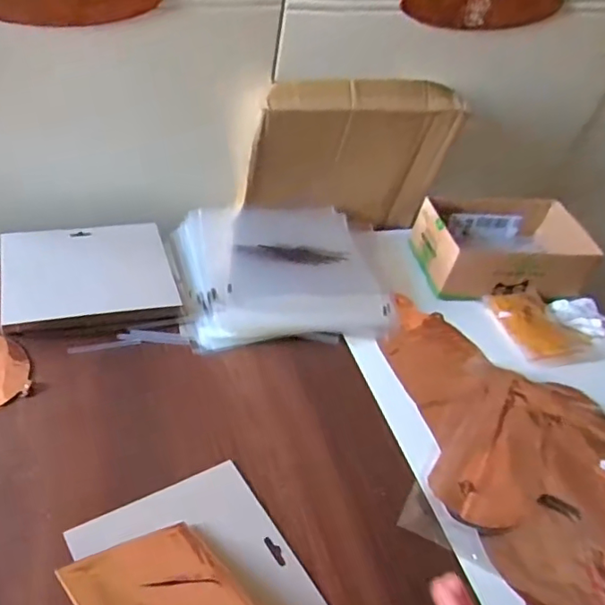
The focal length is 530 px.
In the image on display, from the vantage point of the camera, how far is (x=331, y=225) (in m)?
0.785

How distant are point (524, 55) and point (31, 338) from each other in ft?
2.729

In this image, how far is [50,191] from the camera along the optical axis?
71.5cm

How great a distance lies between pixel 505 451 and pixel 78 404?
1.395 ft

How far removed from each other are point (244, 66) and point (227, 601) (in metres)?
0.601

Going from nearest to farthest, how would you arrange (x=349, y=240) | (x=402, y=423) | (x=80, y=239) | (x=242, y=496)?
(x=242, y=496)
(x=402, y=423)
(x=80, y=239)
(x=349, y=240)

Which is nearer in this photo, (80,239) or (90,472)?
(90,472)

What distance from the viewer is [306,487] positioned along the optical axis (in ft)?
1.589

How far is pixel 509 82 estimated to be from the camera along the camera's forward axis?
997mm

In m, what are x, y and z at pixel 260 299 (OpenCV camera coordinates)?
(-0.053, 0.001, 0.641)

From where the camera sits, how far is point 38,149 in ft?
2.241

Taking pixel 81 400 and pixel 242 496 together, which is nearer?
pixel 242 496

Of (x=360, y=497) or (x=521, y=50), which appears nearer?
(x=360, y=497)

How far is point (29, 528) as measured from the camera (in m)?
0.382

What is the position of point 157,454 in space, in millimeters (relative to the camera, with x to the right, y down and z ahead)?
(-139, 145, 471)

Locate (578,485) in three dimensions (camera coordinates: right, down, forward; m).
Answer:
(0.259, 0.181, 0.537)

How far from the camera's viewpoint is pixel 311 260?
0.718m

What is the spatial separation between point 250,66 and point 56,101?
23.7 centimetres

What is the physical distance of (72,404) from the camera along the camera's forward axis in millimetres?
491

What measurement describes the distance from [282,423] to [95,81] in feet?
1.551

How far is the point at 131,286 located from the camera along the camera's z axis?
0.615m

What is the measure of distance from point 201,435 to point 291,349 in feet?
0.536

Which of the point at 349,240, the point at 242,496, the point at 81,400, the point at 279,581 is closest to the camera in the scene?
the point at 279,581
